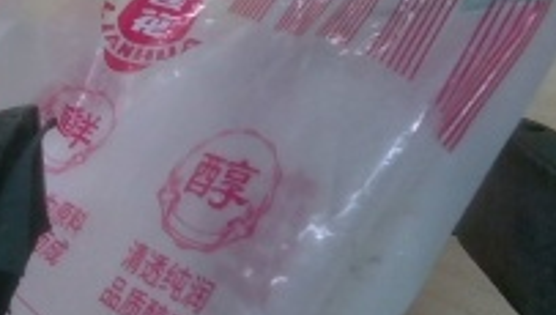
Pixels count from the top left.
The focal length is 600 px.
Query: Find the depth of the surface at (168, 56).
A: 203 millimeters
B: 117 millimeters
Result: B
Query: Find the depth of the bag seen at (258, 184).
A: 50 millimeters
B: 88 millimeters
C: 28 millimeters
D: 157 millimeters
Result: B
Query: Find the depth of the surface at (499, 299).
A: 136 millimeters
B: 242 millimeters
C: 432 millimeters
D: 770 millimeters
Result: A
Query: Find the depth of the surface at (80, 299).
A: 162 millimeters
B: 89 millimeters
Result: B
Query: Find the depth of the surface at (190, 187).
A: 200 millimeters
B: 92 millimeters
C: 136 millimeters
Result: B
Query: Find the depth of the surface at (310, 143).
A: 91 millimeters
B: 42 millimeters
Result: A
